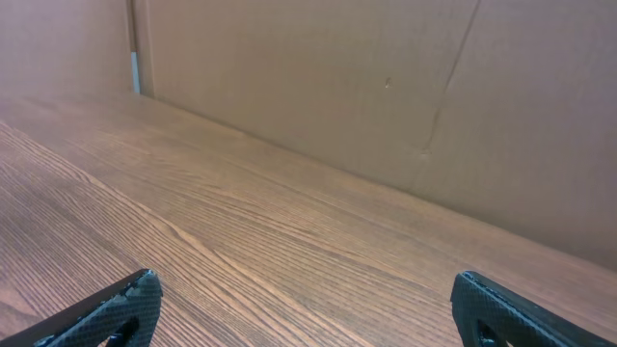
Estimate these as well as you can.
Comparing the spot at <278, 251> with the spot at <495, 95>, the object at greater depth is the spot at <495, 95>.
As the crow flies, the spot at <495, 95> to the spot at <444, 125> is 88 mm.
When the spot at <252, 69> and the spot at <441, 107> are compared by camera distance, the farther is the spot at <252, 69>.
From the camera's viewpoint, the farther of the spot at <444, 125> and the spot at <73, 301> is the spot at <444, 125>.
